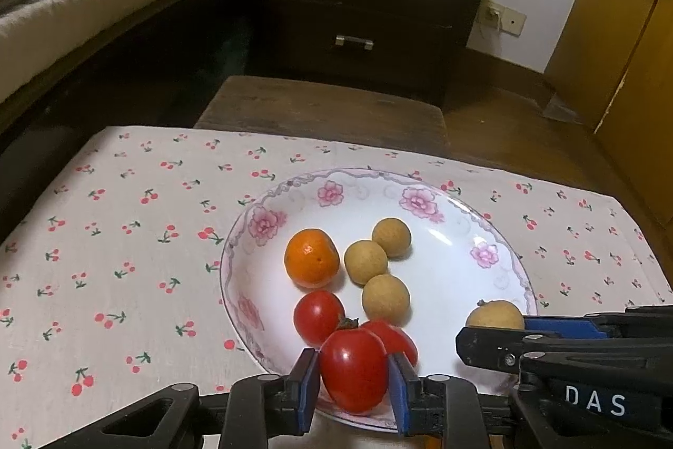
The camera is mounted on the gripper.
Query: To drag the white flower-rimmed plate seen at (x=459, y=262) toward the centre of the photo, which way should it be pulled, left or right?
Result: left
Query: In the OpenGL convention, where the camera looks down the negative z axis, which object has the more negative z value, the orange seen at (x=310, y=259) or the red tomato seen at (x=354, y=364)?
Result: the orange
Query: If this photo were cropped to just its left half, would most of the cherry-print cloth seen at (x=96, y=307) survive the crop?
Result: yes
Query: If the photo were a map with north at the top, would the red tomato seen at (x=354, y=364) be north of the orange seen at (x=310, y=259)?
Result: no
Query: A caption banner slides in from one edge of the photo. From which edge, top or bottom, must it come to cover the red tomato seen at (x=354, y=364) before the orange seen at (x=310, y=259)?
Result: bottom
